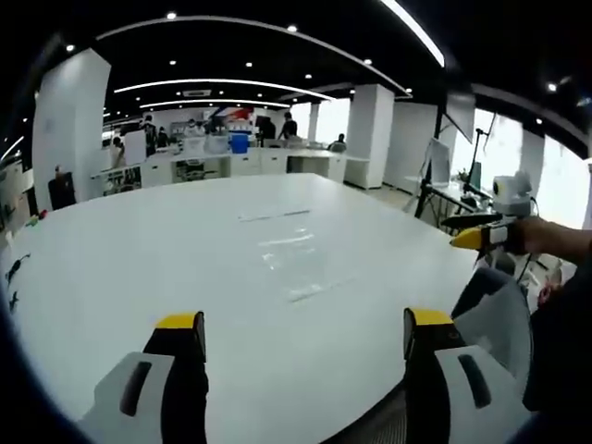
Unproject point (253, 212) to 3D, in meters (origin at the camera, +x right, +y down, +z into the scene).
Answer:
(-0.221, -0.053, 0.899)

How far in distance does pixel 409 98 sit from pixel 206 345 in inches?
219.59

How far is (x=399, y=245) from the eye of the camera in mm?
597

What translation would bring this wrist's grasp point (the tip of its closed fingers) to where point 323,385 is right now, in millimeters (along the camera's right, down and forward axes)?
(33, 173, 78)

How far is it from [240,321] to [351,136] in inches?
190.13

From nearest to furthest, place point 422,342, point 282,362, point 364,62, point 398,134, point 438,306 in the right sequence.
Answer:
point 422,342
point 282,362
point 438,306
point 364,62
point 398,134

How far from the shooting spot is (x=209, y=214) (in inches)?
34.69

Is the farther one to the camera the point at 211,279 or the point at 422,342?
the point at 211,279

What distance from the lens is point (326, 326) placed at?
311 millimetres

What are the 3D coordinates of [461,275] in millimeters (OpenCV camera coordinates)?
(459, 148, 408)

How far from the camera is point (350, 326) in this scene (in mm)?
307

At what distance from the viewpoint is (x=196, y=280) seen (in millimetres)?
413

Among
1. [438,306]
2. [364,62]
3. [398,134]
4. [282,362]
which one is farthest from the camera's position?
[398,134]

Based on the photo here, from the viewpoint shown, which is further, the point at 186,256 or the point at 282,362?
the point at 186,256

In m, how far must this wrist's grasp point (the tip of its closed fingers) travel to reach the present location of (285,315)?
0.24

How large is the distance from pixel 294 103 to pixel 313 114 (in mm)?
774

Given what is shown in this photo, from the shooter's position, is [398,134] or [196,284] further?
[398,134]

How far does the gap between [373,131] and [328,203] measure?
144.71 inches

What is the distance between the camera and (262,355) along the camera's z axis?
0.25 meters

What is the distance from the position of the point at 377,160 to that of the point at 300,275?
4.37m

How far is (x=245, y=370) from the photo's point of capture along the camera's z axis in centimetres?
21.9

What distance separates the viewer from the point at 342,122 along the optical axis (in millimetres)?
5059

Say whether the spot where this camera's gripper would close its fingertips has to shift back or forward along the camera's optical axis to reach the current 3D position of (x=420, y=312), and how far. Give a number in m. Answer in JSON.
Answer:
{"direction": "back", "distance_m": 0.035}

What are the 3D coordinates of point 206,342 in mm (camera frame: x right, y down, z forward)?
(-158, 200, 256)

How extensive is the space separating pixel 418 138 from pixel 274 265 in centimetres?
488.2

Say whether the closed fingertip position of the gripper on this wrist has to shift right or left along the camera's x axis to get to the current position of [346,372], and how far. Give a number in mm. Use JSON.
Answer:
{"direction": "right", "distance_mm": 69}

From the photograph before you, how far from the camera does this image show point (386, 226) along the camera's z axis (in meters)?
0.75
